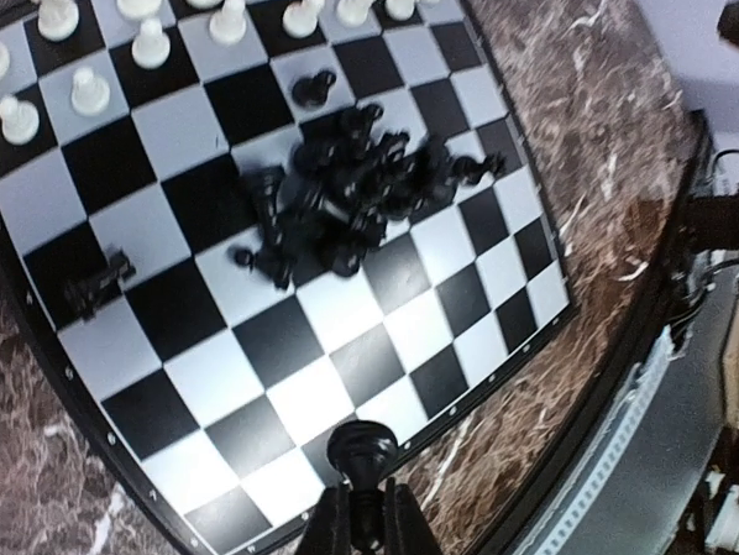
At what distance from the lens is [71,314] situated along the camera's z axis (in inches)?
5.29

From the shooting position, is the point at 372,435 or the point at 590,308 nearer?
the point at 372,435

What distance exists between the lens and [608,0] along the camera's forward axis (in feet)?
1.079

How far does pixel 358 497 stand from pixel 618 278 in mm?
322

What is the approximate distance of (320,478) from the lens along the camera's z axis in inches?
7.28

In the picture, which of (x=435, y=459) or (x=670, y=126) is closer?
(x=435, y=459)

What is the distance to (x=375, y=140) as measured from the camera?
0.190 metres

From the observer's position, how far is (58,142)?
0.127m

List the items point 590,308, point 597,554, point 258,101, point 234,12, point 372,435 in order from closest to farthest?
point 372,435, point 234,12, point 258,101, point 590,308, point 597,554

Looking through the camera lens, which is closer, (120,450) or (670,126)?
(120,450)

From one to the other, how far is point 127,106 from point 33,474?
16.7 cm

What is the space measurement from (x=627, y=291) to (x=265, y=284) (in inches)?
12.51

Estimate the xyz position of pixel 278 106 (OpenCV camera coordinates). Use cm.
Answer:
(-3.8, -7.3, 16.8)

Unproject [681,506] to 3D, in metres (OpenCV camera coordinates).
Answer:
(0.511, 0.370, 0.492)

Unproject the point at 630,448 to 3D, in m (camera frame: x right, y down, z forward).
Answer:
(0.270, 0.175, 0.356)

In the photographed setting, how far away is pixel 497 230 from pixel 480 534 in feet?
0.708

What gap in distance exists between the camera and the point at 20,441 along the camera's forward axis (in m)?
0.134

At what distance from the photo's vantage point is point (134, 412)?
0.146 meters

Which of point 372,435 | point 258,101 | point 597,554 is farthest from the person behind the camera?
point 597,554

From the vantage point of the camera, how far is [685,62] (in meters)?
0.420

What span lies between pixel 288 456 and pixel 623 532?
45.5cm

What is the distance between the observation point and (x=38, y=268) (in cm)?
12.7

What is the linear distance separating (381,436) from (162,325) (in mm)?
98
